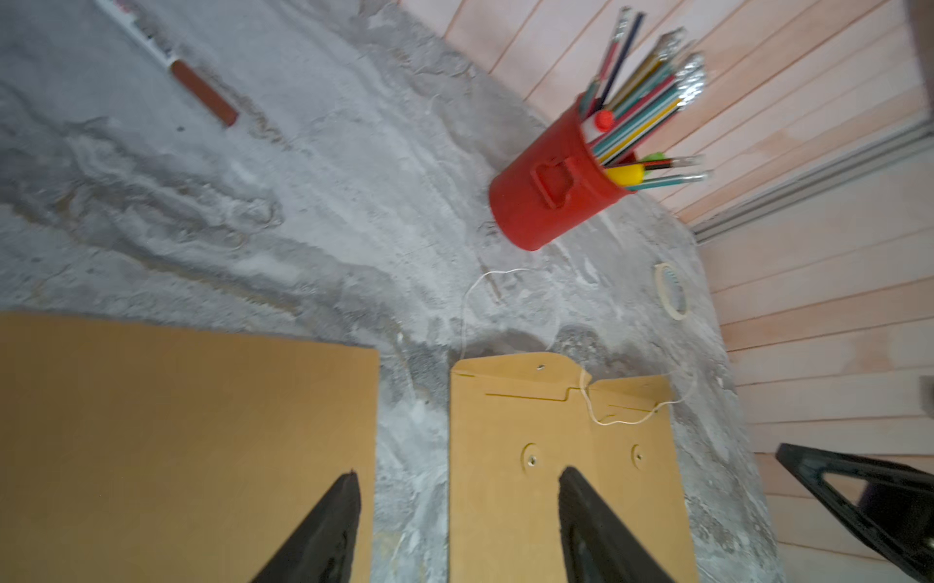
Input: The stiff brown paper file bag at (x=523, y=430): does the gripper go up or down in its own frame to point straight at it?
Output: Down.
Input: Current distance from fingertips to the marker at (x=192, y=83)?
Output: ~0.273 m.
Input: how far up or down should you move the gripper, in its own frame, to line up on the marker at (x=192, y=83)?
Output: 0.109 m up.
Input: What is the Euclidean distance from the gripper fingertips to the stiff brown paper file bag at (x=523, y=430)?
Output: ~0.203 m.
